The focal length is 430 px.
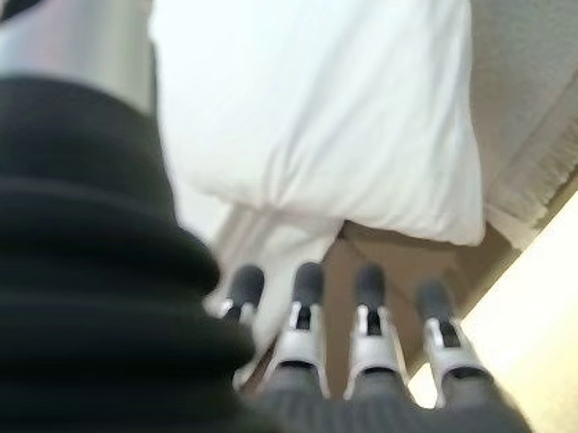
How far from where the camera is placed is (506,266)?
1.549 feet

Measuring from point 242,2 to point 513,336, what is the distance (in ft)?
1.721

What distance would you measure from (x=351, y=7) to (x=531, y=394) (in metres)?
0.520

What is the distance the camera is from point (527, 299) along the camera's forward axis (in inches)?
21.89

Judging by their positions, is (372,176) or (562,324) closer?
(372,176)

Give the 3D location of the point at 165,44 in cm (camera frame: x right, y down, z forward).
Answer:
(-11.6, -16.3, 41.5)

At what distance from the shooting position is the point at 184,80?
403 mm

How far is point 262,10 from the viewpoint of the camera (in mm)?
362

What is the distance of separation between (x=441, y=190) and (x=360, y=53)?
0.129m

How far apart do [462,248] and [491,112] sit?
141 millimetres

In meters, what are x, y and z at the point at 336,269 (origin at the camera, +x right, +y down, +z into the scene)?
(0.058, 0.063, 0.516)

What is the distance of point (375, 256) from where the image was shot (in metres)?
0.492

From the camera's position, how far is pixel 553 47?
0.367 m

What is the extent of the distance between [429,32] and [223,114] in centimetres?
18.3

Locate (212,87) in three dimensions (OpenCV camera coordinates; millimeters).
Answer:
(-68, -115, 386)

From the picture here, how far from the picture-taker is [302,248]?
52.2cm

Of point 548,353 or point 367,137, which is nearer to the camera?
point 367,137

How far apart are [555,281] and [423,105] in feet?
1.199

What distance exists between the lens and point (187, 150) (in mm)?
421

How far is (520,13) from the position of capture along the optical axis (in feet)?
1.188

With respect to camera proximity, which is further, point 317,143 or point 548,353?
point 548,353
